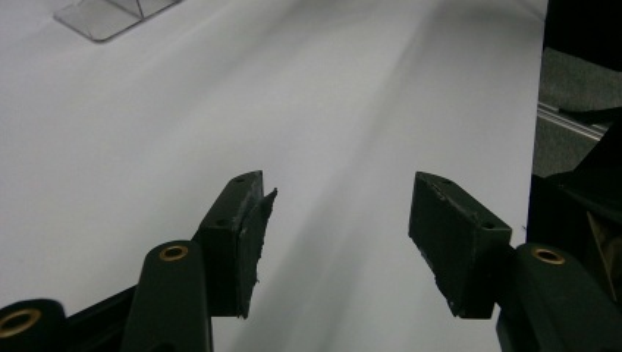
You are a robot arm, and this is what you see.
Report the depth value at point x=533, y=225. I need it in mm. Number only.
312
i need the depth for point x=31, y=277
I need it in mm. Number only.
154
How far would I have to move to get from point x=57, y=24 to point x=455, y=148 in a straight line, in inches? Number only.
12.7
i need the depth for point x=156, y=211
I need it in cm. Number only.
17.9
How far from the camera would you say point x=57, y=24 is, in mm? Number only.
252
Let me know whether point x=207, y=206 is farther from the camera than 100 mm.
yes
